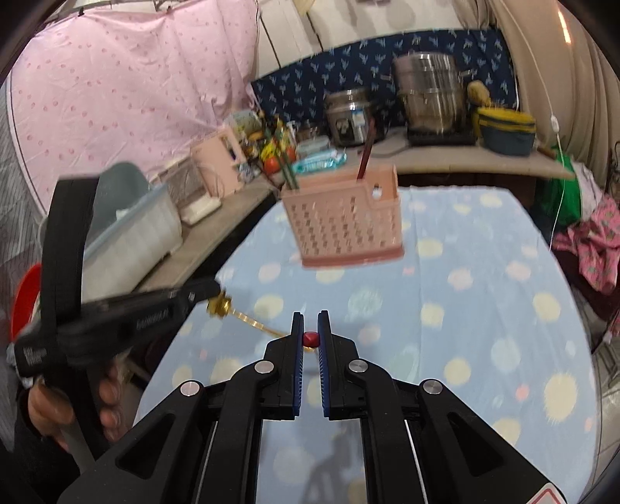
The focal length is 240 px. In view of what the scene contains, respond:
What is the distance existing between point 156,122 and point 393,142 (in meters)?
0.991

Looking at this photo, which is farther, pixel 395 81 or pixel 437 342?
pixel 395 81

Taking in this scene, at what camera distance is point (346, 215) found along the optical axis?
36.3cm

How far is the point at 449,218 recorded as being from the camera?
17.28 inches

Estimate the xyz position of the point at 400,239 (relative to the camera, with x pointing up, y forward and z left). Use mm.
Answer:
(36, 385, -150)

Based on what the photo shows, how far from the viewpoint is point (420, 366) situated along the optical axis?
0.798ft

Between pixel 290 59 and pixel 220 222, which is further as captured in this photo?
pixel 290 59

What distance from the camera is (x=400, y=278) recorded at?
14.18 inches

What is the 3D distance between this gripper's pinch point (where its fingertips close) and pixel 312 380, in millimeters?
183

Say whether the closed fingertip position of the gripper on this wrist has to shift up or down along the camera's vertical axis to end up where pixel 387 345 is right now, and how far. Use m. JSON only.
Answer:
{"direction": "down", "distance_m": 0.071}

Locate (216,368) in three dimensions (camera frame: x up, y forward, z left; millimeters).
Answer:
(-164, 320, 146)

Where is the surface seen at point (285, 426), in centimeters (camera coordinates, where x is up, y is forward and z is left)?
(-19.4, 23.2, 3.0)

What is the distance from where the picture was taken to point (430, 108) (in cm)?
66.0

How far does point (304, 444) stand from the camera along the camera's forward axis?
209mm

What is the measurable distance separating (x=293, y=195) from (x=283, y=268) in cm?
15.6

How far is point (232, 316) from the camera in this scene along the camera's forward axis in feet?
1.312

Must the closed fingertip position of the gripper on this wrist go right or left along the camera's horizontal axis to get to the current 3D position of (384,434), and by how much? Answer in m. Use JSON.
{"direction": "right", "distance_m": 0.018}

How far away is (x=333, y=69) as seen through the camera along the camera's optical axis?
3.116 feet

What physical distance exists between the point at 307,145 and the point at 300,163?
0.585 feet

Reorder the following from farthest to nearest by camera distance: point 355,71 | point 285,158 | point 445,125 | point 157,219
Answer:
point 355,71 → point 445,125 → point 157,219 → point 285,158

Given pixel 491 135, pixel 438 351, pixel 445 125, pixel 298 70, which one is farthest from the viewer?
pixel 298 70

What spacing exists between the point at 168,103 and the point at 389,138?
0.991 metres

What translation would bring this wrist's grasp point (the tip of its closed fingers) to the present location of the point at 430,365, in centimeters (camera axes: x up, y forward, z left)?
(-8.7, 11.0, -13.9)

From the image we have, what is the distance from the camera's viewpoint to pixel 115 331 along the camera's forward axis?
0.086 meters

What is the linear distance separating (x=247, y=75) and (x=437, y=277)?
1452mm

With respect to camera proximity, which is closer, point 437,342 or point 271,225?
point 437,342

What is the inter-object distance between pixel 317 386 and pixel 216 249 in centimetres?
45.5
